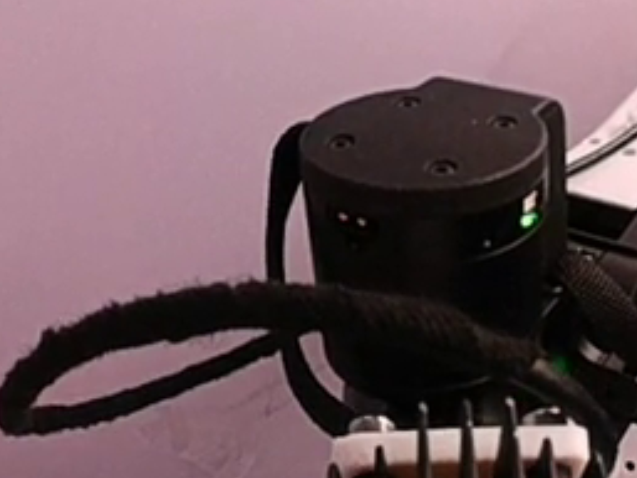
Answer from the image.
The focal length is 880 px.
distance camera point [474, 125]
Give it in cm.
Estimated at 19.2 cm.
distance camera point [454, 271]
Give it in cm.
Estimated at 18.1 cm.
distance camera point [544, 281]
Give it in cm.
Estimated at 20.8 cm.
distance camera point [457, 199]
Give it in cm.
Estimated at 17.2 cm.
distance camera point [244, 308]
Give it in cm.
Estimated at 12.0 cm.
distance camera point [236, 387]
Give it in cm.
Estimated at 69.2 cm.
